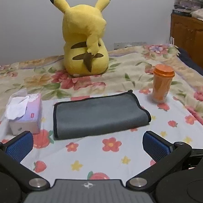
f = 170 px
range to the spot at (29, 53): 169 cm
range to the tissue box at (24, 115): 47 cm
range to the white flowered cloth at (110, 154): 44 cm
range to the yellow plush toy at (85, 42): 80 cm
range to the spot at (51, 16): 154 cm
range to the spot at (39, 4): 143 cm
